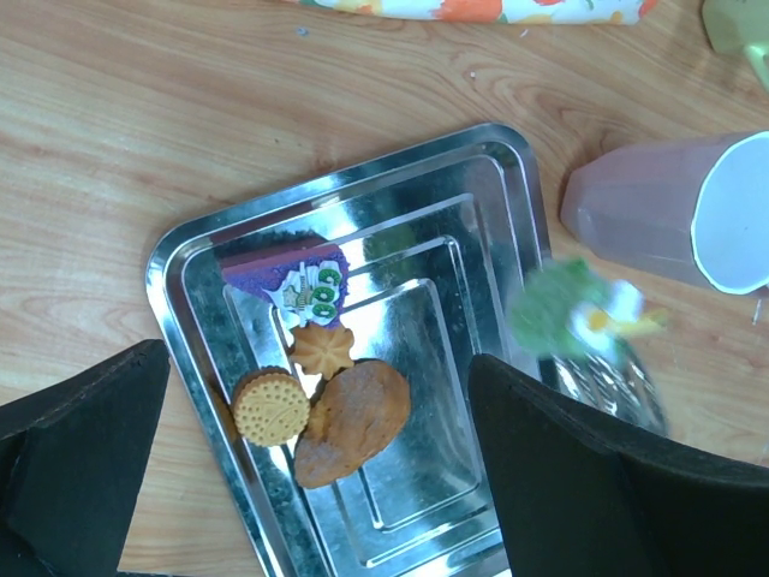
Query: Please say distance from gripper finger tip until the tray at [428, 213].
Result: 21.2 cm
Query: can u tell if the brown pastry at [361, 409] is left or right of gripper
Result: right
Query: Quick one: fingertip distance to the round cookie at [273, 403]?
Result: 18.5 cm
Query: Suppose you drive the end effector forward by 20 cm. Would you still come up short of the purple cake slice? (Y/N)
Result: N
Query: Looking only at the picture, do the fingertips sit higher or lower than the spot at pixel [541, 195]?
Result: lower
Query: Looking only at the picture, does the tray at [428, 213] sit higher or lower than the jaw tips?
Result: higher
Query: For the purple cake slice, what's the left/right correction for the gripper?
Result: 1.5 cm left
